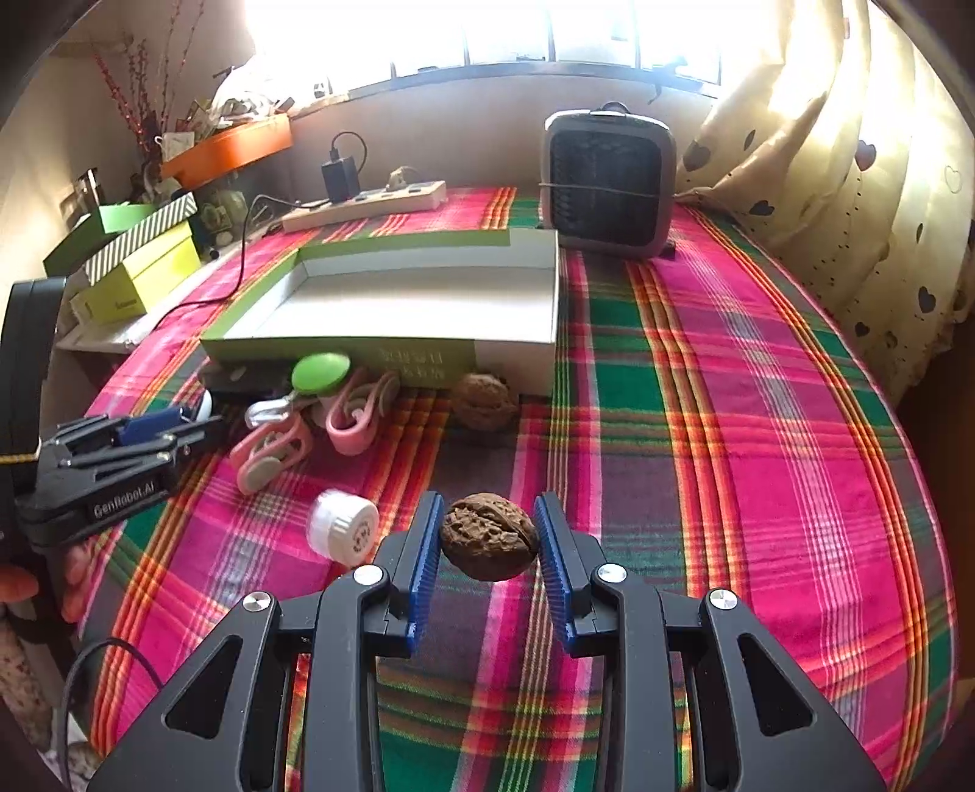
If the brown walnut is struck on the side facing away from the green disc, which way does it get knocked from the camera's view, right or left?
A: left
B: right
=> A: left
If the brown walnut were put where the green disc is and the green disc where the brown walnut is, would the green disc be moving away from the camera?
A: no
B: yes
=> A: no
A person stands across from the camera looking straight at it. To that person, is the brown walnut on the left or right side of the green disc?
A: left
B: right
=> A: left
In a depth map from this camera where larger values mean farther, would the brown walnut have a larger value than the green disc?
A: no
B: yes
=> A: no
